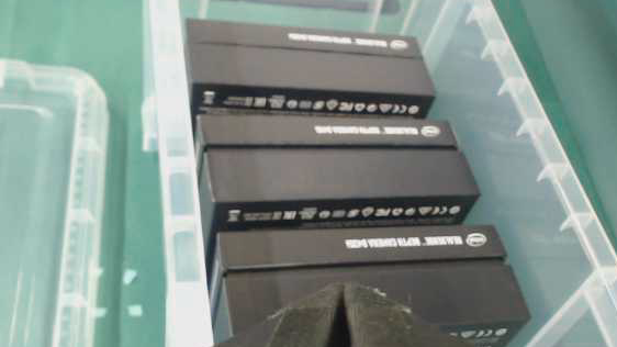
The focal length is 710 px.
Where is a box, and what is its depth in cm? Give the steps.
Position in the image: (447, 271)
Endpoints: (213, 278), (519, 290)
Size in the image = √((519 - 213)² + (290 - 278)²) = 306 px
Real size ≈ 14.6 cm
Depth = focal length · real size / size in the image = 710 · 14.6 / 306 = 33.9 cm
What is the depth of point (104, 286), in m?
0.425
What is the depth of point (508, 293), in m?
0.343
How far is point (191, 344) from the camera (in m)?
0.238
